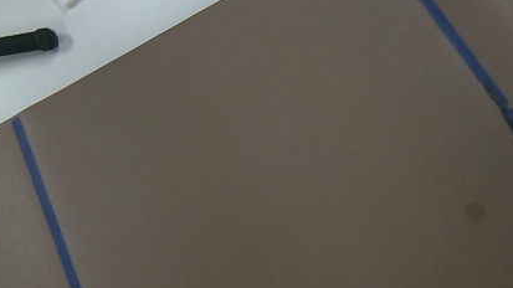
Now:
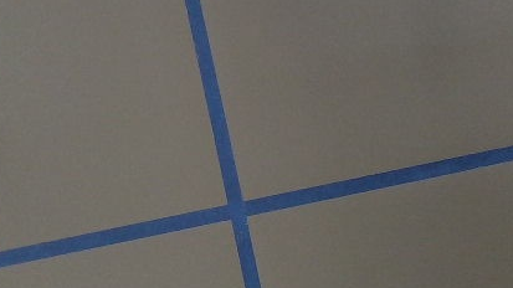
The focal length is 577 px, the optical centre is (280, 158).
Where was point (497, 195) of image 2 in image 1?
out of view
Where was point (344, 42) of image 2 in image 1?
out of view
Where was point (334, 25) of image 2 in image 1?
out of view
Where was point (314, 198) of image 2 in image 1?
out of view
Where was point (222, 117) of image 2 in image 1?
out of view
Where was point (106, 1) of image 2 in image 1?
out of view
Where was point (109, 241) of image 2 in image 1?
out of view
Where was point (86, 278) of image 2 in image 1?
out of view
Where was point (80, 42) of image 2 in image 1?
out of view
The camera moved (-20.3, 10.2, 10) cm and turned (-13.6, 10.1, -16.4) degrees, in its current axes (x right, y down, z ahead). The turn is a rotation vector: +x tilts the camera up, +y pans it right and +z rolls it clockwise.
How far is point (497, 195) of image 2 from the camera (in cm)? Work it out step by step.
Same point in image 1: out of view, so can't triangulate
Depth by eye ≈ 37.4 cm
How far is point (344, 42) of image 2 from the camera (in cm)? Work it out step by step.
Same point in image 1: out of view, so can't triangulate
Depth by eye ≈ 37.7 cm
